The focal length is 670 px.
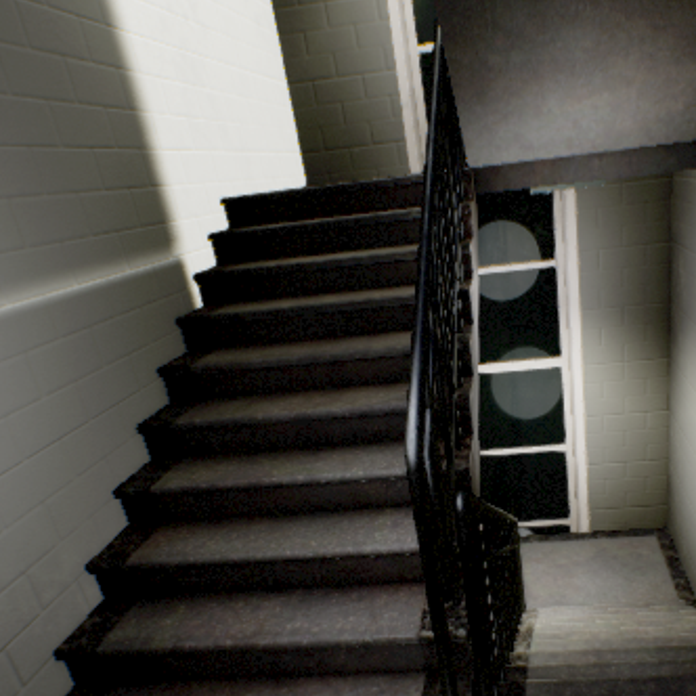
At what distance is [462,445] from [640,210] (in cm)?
370

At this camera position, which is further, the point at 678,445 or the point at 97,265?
the point at 678,445

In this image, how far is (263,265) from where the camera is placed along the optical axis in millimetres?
3930

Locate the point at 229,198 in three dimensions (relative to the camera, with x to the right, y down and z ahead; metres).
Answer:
(-0.65, -0.83, 4.43)

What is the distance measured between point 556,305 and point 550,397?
880 mm

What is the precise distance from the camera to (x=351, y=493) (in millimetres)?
2748

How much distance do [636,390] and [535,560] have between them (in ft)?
6.11

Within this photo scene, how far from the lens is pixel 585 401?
5993 mm

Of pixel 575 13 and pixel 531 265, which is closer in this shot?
pixel 575 13

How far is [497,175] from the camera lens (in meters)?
4.22

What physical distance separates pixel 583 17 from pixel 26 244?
232 cm

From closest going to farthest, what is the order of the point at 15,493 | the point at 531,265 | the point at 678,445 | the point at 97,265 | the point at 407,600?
1. the point at 407,600
2. the point at 15,493
3. the point at 97,265
4. the point at 678,445
5. the point at 531,265

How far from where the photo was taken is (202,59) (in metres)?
4.51

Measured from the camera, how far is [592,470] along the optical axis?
6135 millimetres

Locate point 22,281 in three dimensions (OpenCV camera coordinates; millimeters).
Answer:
(-1120, -193, 2729)

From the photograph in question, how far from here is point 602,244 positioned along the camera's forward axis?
18.5ft

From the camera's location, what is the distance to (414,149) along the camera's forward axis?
5844 mm

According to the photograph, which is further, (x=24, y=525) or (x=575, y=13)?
(x=575, y=13)

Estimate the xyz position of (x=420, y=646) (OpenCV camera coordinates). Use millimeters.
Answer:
(246, 1030, 2163)

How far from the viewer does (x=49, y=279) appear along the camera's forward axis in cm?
287

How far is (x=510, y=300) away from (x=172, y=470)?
12.8 feet

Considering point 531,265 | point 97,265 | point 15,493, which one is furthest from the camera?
point 531,265

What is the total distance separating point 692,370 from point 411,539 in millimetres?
3474
